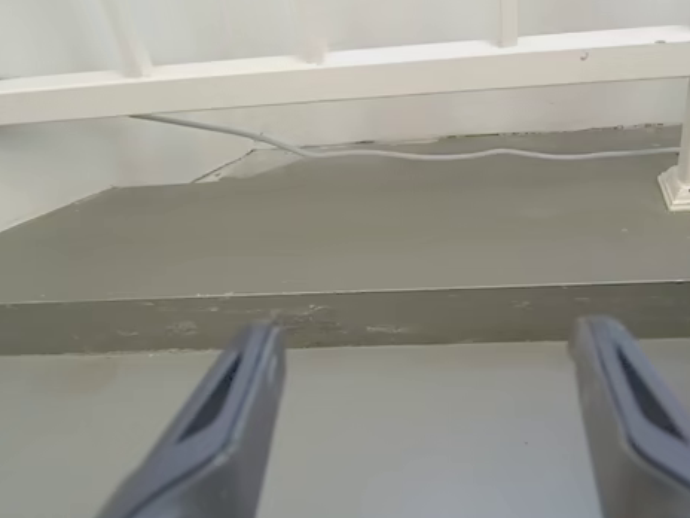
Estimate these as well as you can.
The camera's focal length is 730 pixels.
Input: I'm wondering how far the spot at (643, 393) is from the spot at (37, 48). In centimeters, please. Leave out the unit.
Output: 92.9
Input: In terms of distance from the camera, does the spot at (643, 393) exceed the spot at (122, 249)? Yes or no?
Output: No
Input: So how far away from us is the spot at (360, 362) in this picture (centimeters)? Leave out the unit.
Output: 75.5
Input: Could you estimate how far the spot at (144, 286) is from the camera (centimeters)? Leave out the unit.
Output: 81.1
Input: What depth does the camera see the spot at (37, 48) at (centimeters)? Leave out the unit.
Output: 89.0
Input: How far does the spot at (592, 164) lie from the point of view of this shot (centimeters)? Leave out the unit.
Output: 86.4
